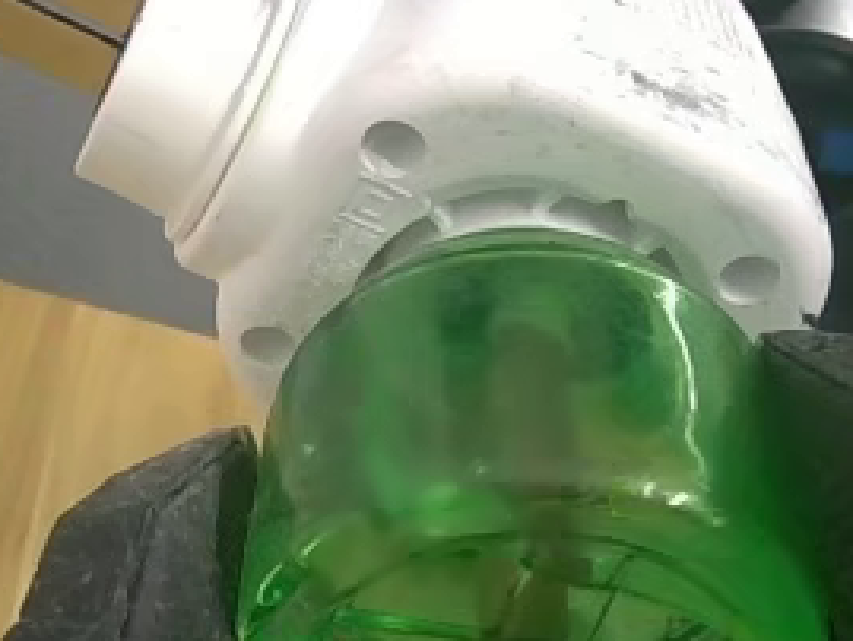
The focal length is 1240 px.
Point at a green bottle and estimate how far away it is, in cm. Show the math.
Pixel: (531, 594)
Opposite edges: (252, 523), (787, 523)
Apparent size = 787 − 252 = 535 px
Actual size ≈ 4.0 cm
Depth = focal length × actual size / apparent size = 1240 × 4.0 / 535 = 9.3 cm
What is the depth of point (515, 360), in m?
0.09
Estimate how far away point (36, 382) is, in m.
0.41
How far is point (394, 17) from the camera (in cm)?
10.8
